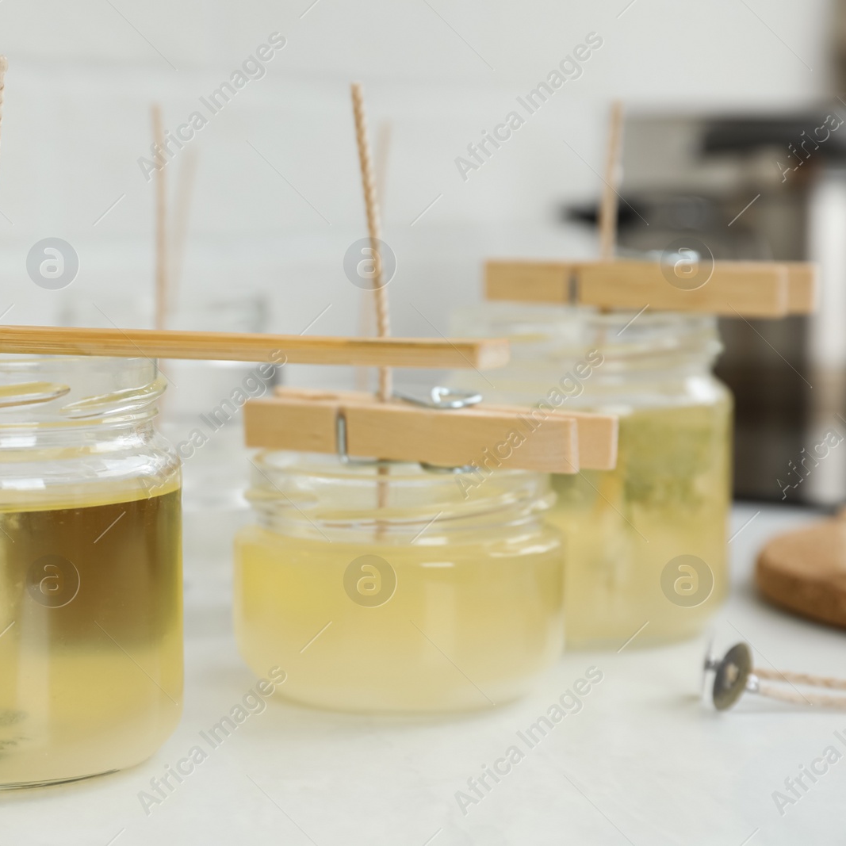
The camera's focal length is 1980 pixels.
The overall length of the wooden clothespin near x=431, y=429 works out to 72 mm.
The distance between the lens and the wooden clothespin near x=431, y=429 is 382 mm.
